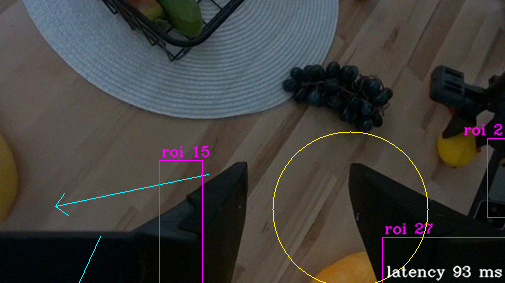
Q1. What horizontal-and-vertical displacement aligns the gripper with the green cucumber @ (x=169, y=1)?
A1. Left 12.4 cm, up 7.8 cm

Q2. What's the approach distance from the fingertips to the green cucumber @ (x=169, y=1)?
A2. About 23.0 cm

